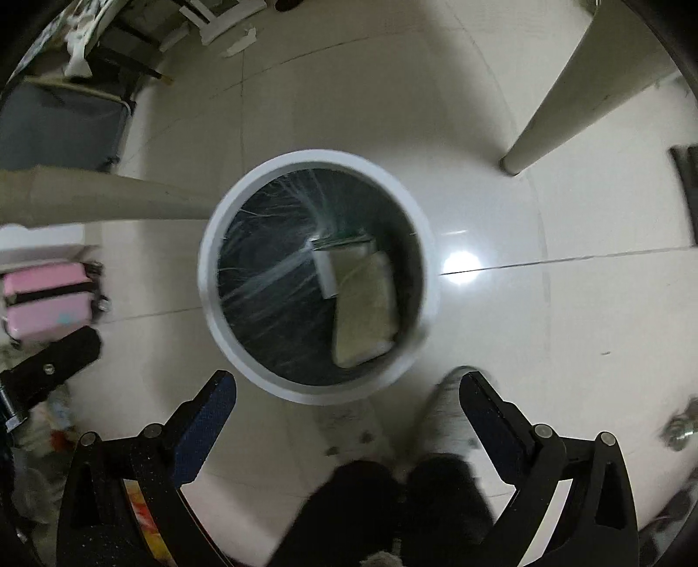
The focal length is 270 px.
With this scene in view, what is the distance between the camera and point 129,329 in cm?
64.1

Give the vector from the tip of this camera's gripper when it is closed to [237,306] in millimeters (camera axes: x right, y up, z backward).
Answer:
(-130, 25, -169)

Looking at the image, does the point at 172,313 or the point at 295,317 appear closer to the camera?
the point at 295,317

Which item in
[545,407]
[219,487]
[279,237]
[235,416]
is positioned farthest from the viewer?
[219,487]

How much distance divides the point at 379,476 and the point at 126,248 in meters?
0.890

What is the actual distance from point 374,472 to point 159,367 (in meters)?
0.635

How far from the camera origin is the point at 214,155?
0.491 m

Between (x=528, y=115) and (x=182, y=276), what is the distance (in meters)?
0.808

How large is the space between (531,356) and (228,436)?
71.2 centimetres

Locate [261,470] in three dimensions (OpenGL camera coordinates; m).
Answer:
(-0.225, -0.455, -0.573)

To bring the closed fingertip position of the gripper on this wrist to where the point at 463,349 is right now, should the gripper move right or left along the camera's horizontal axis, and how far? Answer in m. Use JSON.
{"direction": "right", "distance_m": 0.196}

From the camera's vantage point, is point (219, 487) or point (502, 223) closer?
point (502, 223)

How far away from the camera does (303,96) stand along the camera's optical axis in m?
0.424

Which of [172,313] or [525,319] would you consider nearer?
[525,319]

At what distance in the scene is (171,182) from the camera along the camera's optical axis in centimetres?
53.1

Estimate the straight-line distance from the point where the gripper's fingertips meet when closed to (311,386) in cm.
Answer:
13.2

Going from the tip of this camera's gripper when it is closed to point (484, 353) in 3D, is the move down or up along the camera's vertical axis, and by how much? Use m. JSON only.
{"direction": "down", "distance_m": 0.062}

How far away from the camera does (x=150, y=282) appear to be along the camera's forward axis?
1.914 feet

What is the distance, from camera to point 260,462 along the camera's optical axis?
0.568 m

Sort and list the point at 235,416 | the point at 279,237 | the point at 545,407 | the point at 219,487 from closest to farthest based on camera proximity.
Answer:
the point at 279,237 → the point at 545,407 → the point at 235,416 → the point at 219,487

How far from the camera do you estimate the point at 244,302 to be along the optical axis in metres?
0.310

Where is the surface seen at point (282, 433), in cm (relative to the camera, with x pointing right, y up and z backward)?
(-14.3, -30.4, -53.2)

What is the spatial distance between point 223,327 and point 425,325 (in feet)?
0.665

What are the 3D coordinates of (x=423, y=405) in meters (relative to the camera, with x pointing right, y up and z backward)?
(0.139, -0.197, -0.444)

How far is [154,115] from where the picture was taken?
541mm

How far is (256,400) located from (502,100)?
790 mm

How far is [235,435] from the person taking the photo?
0.573 m
